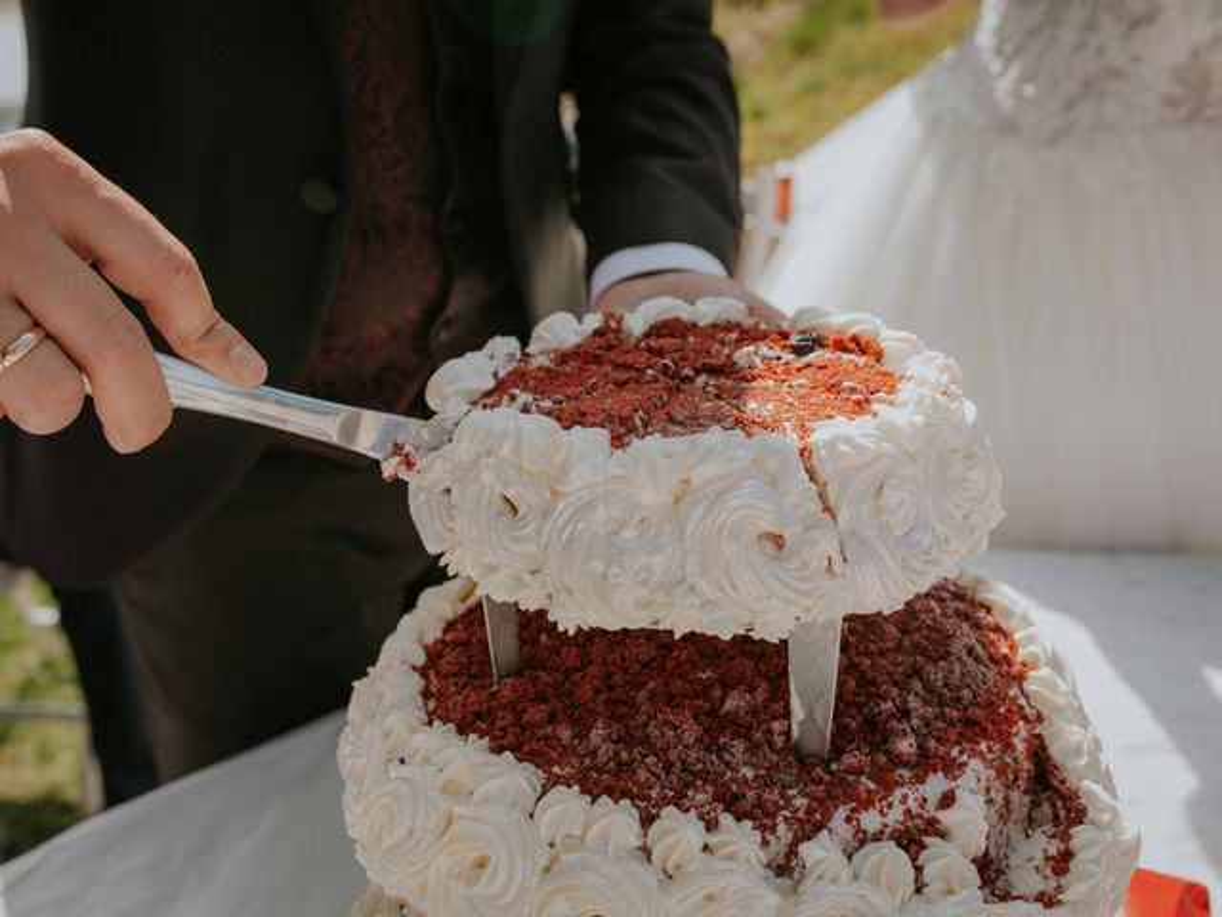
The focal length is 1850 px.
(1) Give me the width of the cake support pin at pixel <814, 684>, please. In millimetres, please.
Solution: That'd be about 17 millimeters.
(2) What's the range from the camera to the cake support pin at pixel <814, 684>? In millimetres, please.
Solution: Depth: 681 millimeters.
